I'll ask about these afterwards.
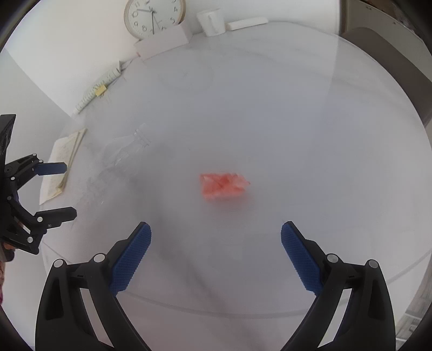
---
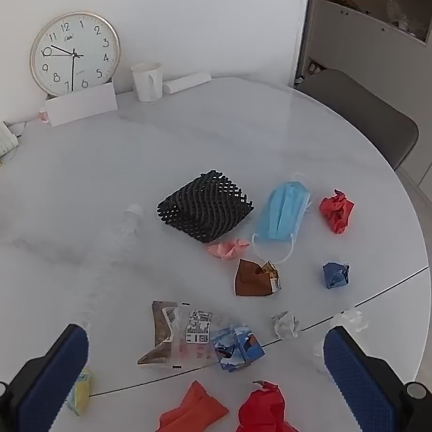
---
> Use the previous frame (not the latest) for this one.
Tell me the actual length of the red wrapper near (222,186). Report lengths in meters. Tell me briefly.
It measures roughly 0.053 m.
